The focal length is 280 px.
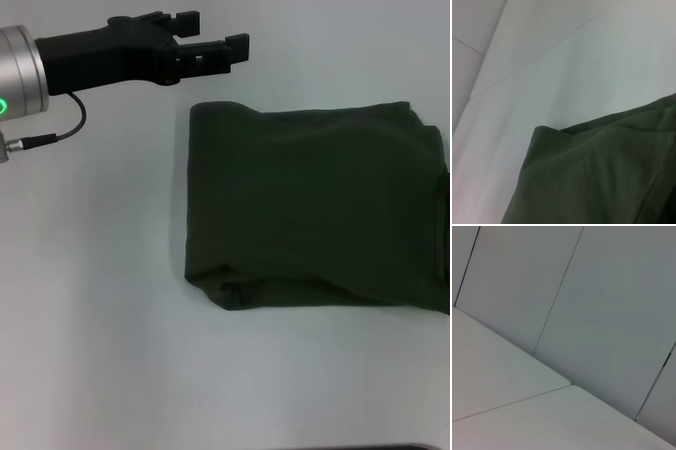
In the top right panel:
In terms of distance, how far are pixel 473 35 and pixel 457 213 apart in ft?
2.224

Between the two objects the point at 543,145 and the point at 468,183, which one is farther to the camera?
the point at 468,183

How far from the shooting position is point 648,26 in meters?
0.375

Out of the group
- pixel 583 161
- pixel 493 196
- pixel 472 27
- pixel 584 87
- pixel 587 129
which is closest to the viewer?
pixel 583 161

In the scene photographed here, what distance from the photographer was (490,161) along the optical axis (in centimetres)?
59.6

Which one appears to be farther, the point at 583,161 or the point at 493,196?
the point at 493,196

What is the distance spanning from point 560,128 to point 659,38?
190 mm

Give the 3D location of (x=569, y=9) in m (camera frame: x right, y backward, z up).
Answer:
(0.012, -0.621, 0.224)

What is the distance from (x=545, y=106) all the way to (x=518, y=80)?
0.634 feet

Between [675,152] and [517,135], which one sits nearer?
[675,152]

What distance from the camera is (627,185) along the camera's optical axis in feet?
0.750

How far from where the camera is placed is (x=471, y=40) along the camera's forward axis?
105.6cm

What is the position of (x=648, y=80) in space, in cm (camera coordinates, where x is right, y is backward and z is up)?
(9.9, -32.9, 3.7)

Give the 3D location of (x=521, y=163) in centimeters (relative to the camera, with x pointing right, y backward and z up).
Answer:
(-7.2, -48.5, -8.8)

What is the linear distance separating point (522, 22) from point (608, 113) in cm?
60.5

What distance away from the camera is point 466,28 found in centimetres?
105.1

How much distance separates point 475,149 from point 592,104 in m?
0.403

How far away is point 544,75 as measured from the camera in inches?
22.55

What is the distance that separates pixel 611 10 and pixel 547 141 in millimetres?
250

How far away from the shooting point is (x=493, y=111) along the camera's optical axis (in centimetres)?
72.0

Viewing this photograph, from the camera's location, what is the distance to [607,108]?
14.42 inches

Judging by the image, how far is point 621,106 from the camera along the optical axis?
346mm

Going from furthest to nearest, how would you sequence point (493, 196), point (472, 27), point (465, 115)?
point (472, 27), point (465, 115), point (493, 196)
